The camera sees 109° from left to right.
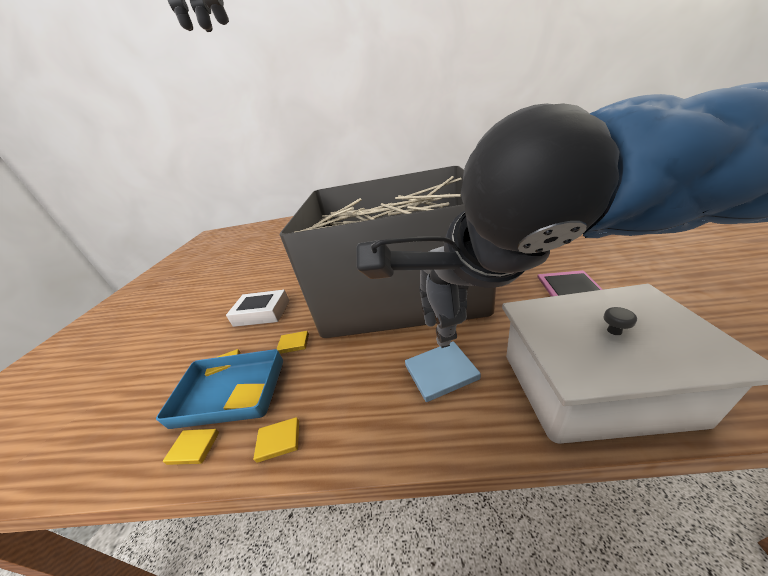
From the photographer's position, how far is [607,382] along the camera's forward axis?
263mm

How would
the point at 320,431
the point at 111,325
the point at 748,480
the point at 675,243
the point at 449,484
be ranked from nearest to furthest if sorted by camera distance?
the point at 449,484 < the point at 320,431 < the point at 675,243 < the point at 111,325 < the point at 748,480

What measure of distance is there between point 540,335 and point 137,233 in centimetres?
248.9

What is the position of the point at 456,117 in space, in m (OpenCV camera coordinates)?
(0.410, -0.963, 1.541)

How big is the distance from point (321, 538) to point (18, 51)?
2.60m

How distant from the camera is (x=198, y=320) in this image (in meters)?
0.66

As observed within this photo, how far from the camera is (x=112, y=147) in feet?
5.24

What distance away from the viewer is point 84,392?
0.52 metres

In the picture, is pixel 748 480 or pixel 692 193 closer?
pixel 692 193

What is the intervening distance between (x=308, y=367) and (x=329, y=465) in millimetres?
174

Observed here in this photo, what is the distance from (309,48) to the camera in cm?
137.0

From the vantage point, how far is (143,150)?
1.61m

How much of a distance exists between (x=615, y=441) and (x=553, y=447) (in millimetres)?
68

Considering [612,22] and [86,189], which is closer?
[612,22]

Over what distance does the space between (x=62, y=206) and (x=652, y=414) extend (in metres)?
2.88

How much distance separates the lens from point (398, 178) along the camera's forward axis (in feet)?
2.07

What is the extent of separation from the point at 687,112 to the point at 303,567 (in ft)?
3.96

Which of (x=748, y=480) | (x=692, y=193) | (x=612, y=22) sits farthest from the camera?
(x=612, y=22)

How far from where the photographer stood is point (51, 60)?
1380 millimetres

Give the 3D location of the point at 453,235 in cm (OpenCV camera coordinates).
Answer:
(5.3, -4.0, 20.6)

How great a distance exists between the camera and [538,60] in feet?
4.62

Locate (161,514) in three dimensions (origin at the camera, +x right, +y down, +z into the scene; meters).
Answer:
(-0.279, 0.284, 0.343)

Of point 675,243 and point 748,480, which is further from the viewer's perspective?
point 748,480
